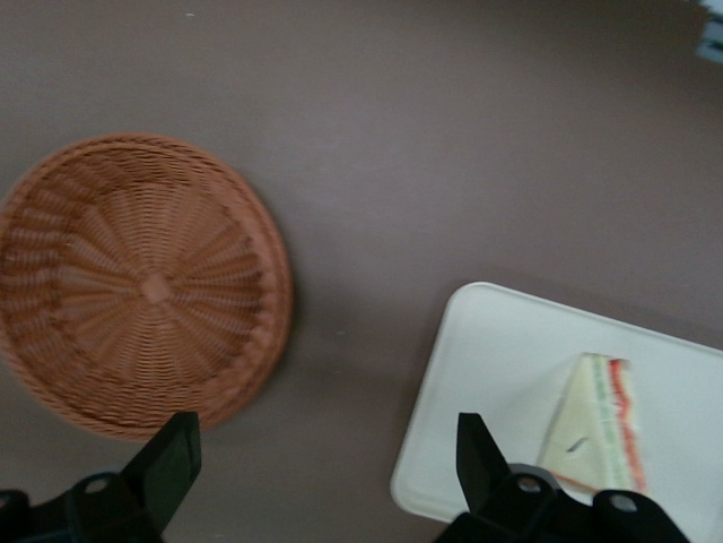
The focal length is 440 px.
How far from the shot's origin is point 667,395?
1.539 ft

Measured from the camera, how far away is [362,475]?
48.6cm

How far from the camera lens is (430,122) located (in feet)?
1.467

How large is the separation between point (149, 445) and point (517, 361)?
1.360ft

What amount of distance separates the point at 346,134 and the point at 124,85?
0.763ft

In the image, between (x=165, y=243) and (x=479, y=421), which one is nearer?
(x=479, y=421)

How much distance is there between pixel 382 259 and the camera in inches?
18.17

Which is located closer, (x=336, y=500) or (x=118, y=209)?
(x=118, y=209)

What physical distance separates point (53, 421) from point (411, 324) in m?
0.410

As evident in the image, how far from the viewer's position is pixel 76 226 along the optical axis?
0.449 meters

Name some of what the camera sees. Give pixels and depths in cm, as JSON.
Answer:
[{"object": "tray", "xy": [486, 352], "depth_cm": 46.8}]

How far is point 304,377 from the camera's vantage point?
0.475 metres

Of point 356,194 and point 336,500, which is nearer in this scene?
point 356,194

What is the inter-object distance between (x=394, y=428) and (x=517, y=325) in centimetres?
17.4

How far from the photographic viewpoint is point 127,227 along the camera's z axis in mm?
452

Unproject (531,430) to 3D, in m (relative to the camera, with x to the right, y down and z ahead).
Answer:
(0.182, 0.167, 0.476)

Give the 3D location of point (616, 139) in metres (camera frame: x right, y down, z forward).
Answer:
(0.258, -0.141, 0.447)

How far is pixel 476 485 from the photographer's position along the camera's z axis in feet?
0.399
